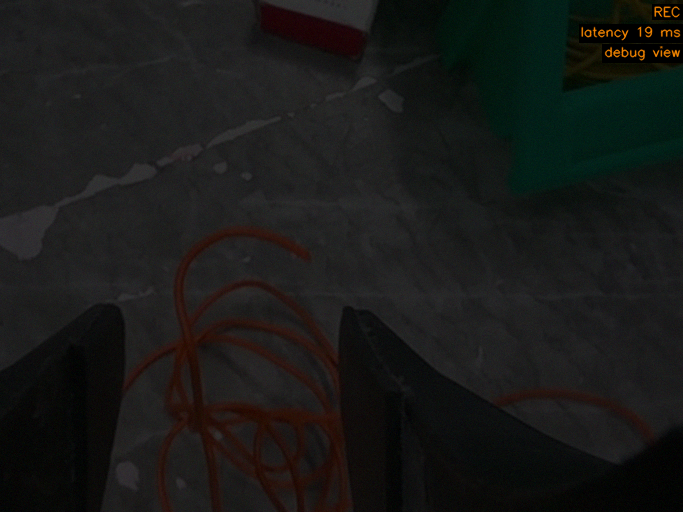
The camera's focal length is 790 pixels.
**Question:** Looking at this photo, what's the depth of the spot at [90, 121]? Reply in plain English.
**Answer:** In camera coordinates, the spot at [90, 121] has a depth of 0.246 m.

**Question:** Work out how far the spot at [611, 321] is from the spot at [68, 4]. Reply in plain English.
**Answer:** In the real scene, the spot at [611, 321] and the spot at [68, 4] are separated by 0.202 m, point to point.

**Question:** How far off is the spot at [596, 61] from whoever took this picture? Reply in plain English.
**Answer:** In camera coordinates, the spot at [596, 61] has a depth of 0.250 m.

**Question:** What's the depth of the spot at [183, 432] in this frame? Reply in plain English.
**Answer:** The estimated depth of the spot at [183, 432] from the camera is 0.229 m.

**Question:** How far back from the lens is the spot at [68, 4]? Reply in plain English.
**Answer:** Seen from the camera, the spot at [68, 4] lies at a depth of 0.253 m.

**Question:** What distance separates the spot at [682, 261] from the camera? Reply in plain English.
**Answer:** The camera sees the spot at [682, 261] at a depth of 0.260 m.

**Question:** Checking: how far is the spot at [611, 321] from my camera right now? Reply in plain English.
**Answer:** The spot at [611, 321] lies at roughly 0.253 m from the camera.

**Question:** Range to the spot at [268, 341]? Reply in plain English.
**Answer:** The estimated depth of the spot at [268, 341] from the camera is 0.238 m.

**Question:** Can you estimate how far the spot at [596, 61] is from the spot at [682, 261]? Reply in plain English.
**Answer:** The distance of the spot at [682, 261] from the spot at [596, 61] is about 0.069 m.

